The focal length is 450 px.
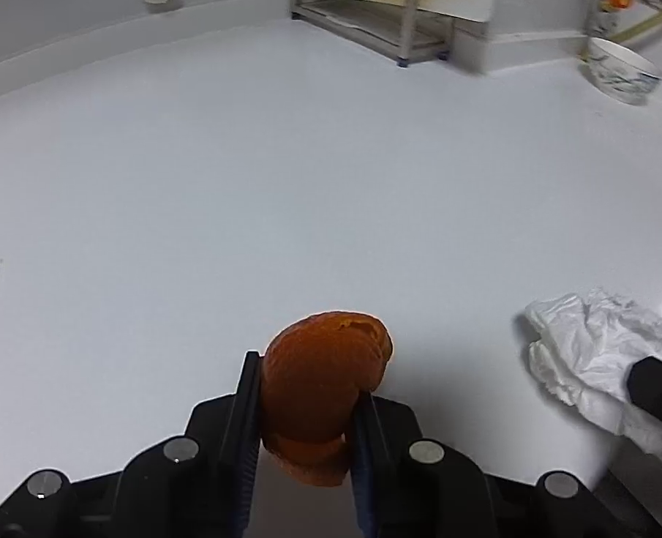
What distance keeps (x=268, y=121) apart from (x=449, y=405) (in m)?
0.258

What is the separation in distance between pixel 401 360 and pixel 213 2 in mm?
506

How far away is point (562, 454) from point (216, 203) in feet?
0.784

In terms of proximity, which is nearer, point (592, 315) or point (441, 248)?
point (592, 315)

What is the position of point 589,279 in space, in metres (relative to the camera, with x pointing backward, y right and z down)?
(-0.251, 0.165, 0.008)

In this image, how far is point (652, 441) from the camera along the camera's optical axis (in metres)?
0.127

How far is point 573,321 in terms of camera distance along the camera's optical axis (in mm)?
164

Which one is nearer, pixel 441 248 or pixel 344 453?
pixel 344 453

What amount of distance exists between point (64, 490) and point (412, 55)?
1.624ft

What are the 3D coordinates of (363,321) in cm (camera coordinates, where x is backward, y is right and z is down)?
(-11.3, 0.8, 1.3)

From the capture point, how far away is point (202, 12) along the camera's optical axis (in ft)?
1.585

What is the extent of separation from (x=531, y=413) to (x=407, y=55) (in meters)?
0.390

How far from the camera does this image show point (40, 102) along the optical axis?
36.6 centimetres

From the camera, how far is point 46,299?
0.681 ft

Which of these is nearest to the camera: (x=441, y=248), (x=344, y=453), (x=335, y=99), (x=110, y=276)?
(x=344, y=453)

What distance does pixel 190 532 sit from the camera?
0.219ft

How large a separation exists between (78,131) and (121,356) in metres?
0.237

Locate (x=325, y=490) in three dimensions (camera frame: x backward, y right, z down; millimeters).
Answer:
(-160, -1, 87)

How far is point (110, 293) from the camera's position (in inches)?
8.49

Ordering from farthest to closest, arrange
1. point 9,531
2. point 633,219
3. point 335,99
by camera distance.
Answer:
point 335,99, point 633,219, point 9,531

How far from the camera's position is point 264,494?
157 mm

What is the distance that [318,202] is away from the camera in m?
0.278

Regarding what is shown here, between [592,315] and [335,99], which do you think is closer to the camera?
[592,315]
